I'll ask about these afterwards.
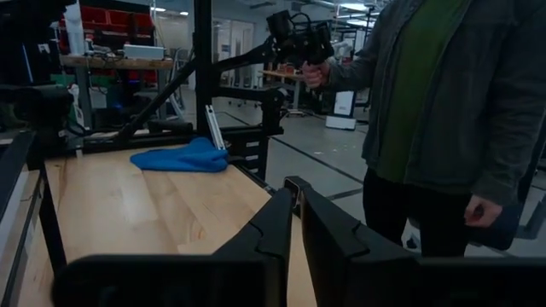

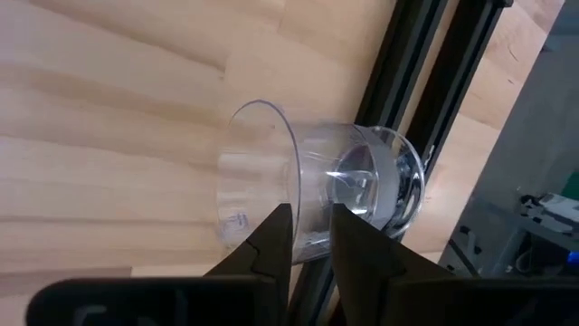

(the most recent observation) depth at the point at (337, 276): 96mm
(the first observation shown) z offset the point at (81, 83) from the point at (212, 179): 1581mm
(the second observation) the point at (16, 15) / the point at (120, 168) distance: 67mm
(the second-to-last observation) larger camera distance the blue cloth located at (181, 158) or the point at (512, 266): the blue cloth located at (181, 158)
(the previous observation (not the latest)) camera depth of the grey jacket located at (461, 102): 560mm
